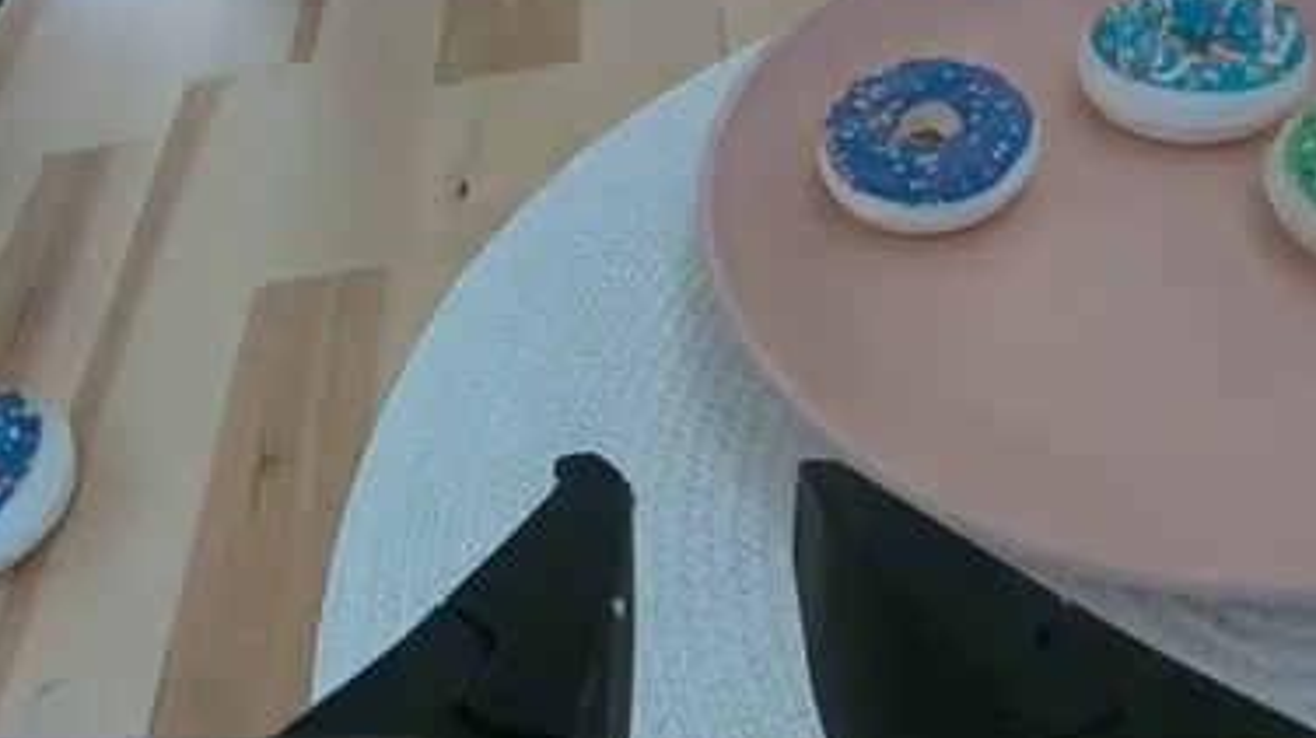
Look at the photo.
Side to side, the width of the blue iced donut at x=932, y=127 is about 5 centimeters.
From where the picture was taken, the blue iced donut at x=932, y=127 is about 26 centimeters away.
